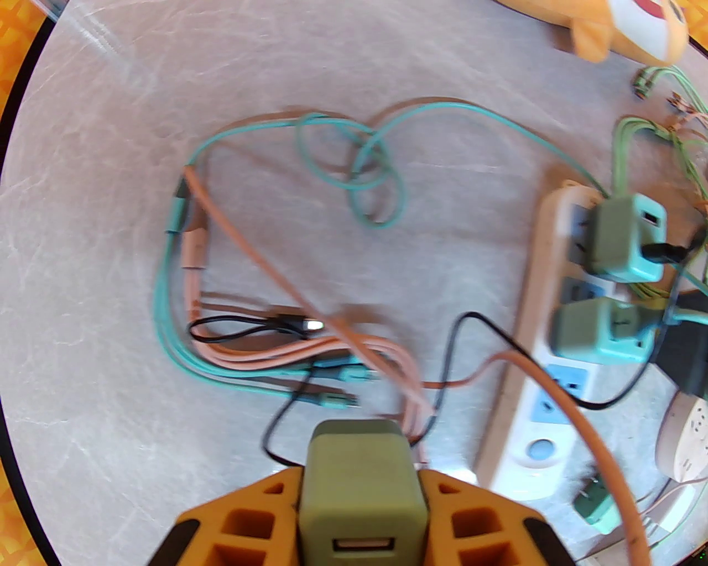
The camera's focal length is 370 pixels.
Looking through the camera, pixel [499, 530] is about 6.1 cm away.
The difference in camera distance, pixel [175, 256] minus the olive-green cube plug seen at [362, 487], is 13.8 cm.
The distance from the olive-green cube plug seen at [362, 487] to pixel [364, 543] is 1.3 cm.
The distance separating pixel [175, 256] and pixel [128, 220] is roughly 4.6 cm.
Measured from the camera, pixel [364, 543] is 6.2 cm away.
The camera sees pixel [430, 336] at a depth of 20.6 cm.
